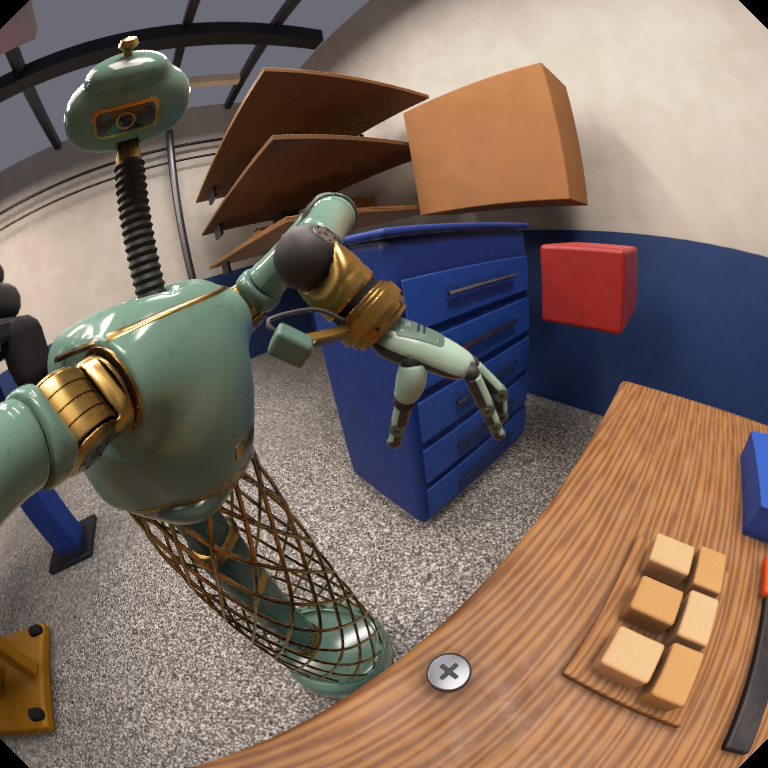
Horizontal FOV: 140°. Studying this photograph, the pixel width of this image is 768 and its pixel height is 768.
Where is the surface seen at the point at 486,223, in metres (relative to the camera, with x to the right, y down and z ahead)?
(0.422, -0.661, 1.135)

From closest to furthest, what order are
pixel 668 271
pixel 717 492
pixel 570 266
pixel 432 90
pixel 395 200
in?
pixel 717 492 → pixel 570 266 → pixel 668 271 → pixel 432 90 → pixel 395 200

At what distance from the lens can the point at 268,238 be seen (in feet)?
6.637

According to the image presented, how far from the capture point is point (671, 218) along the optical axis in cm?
111.3

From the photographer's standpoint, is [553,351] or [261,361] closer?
[553,351]

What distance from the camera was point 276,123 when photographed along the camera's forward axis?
1797 millimetres

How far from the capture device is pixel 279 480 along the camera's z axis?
2.008 meters

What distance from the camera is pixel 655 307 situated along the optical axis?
1.428 metres

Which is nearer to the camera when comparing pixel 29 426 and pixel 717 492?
pixel 29 426

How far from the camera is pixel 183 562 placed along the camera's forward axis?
412 mm

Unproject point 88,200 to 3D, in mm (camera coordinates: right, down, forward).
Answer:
(-4118, -2557, 2441)

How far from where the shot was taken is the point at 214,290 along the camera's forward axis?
346 mm

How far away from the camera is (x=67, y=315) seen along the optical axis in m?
2.720

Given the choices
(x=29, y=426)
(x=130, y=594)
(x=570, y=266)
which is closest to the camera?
(x=29, y=426)

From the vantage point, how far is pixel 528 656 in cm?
28.1

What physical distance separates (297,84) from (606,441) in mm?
2392

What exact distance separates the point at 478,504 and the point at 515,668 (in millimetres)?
1375

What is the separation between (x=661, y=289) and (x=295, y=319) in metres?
4.994

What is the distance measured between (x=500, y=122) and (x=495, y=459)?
6.276ft

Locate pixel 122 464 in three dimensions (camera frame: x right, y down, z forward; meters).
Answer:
(-0.316, 0.097, 0.280)

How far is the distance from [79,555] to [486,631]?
262.8 cm

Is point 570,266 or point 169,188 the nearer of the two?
point 570,266

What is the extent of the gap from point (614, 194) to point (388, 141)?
1512mm
